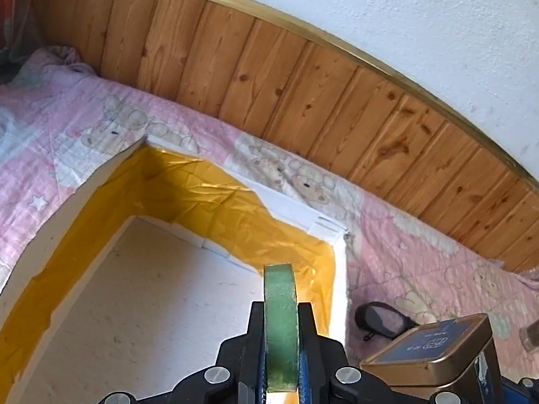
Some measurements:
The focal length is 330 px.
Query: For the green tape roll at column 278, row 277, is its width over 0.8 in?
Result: No.
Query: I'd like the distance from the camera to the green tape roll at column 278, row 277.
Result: Around 4.4 in.
